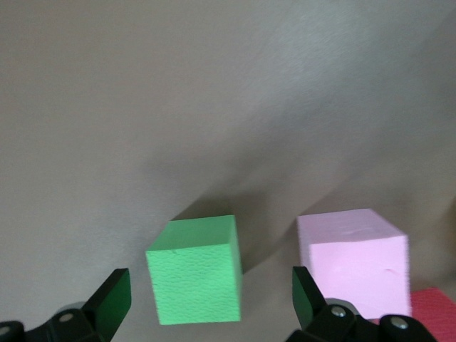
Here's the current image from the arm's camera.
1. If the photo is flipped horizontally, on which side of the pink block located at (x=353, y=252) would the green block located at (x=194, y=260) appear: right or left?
right
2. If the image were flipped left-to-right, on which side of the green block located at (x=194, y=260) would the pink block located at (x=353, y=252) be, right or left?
left
